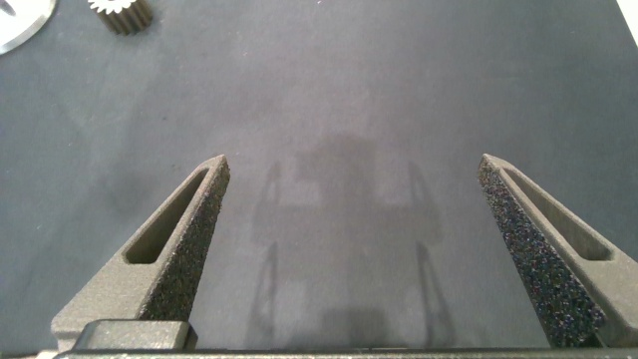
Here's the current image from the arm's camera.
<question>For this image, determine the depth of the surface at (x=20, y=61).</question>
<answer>The camera is 29.1 centimeters from the surface at (x=20, y=61).</answer>
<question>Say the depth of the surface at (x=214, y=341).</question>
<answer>Maybe 20.7 centimeters.</answer>
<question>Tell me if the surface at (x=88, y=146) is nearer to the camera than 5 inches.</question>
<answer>no</answer>
